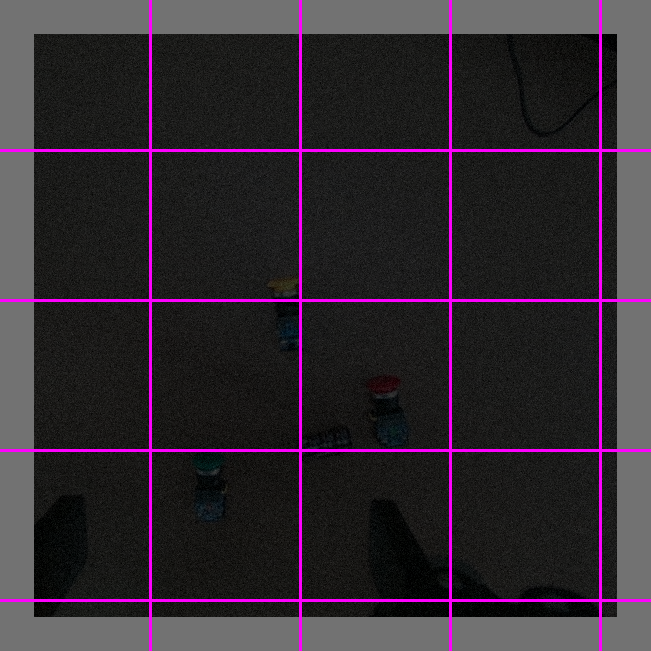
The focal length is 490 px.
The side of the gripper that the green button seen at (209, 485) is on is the left.
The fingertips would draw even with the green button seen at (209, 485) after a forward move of 390 mm.
